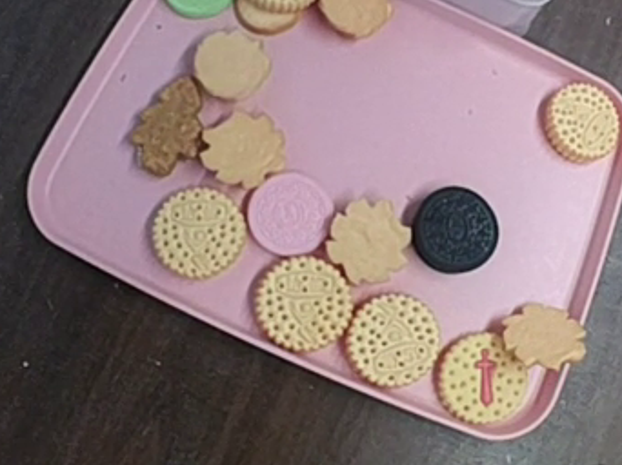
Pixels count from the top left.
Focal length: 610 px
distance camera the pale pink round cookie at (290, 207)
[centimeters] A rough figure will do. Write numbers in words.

Thirty-one centimetres

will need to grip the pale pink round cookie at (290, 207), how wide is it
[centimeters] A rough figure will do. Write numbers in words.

Four centimetres

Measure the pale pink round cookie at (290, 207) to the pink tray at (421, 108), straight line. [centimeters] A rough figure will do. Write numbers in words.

Nine centimetres

